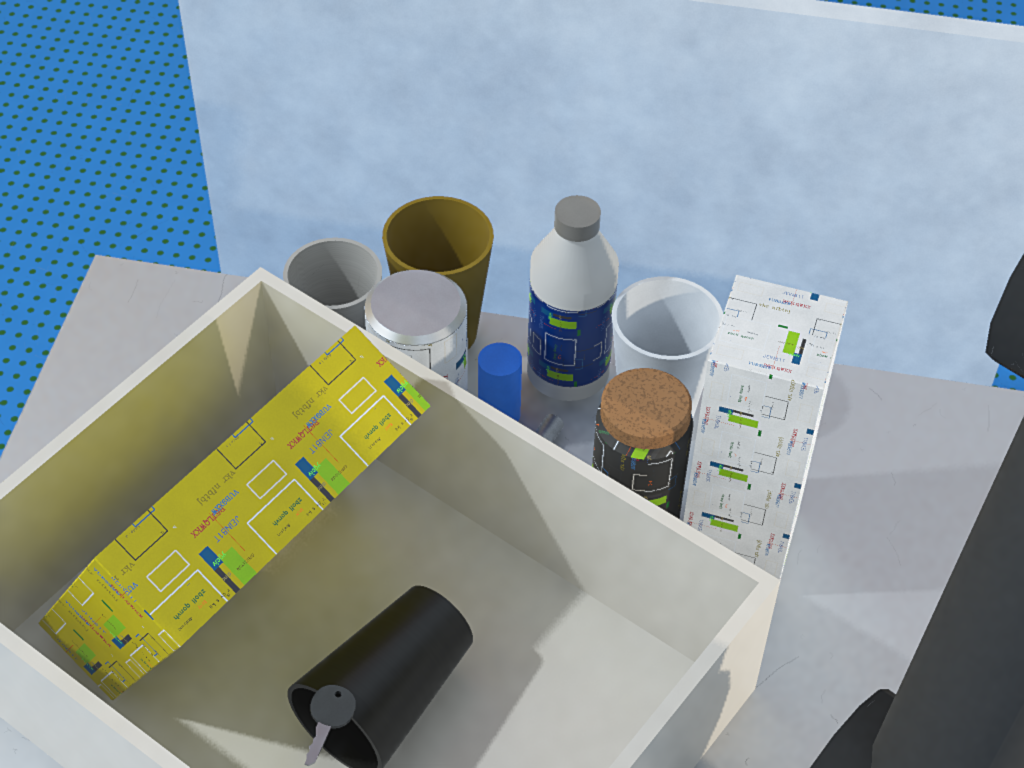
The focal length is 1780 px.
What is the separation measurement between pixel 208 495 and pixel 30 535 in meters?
0.164

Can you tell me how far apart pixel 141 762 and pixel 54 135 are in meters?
1.885

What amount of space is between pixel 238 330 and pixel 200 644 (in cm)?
20.5

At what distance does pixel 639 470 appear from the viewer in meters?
1.083

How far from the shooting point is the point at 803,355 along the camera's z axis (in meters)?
1.006

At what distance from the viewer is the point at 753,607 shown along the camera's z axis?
39.41 inches

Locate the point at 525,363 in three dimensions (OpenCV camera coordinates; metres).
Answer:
(0.010, -0.015, 1.275)

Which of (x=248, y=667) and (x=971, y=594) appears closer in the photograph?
(x=971, y=594)

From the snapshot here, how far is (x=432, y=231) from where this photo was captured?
1.259 meters

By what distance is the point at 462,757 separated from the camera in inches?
42.03

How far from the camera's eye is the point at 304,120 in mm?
1550

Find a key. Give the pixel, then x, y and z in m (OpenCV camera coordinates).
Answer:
(329, 715), at (-0.103, 0.186, 1.000)

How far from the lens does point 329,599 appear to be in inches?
44.84

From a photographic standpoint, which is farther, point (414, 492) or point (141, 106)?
point (141, 106)

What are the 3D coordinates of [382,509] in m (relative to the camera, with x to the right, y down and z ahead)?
(-0.086, 0.084, 1.185)

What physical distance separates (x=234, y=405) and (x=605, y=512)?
0.288m

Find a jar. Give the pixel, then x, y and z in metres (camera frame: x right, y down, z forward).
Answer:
(645,435), at (0.080, 0.031, 1.062)

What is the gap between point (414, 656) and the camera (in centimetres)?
104.1

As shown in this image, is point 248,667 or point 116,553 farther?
point 248,667
